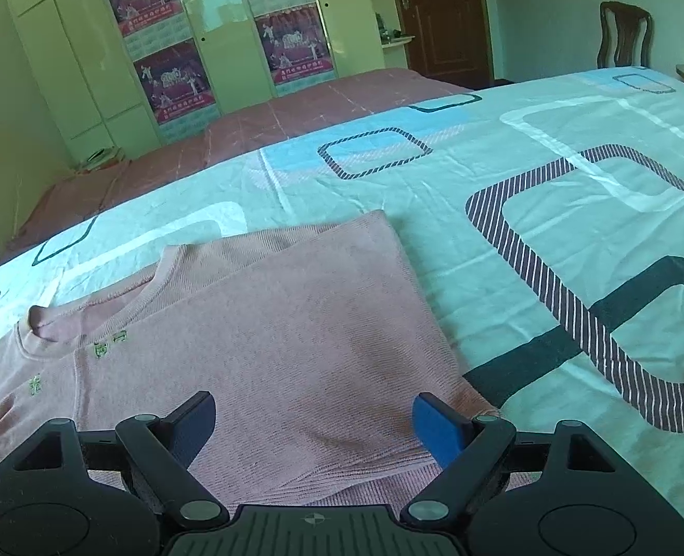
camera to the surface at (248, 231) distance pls 13.1 inches
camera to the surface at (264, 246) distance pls 11.9 inches
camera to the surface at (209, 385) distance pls 8.0 inches
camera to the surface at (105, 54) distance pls 65.8 inches
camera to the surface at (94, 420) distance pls 7.7 inches
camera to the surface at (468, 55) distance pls 108.4 inches
